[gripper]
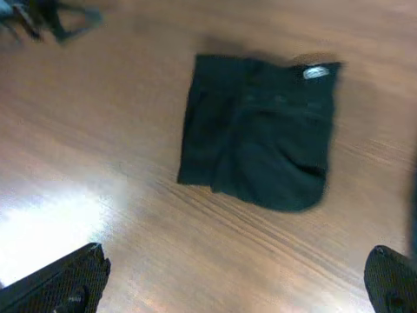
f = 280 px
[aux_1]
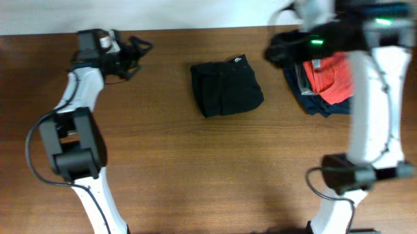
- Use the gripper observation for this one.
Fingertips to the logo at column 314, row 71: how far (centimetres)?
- approx. 34.5 cm
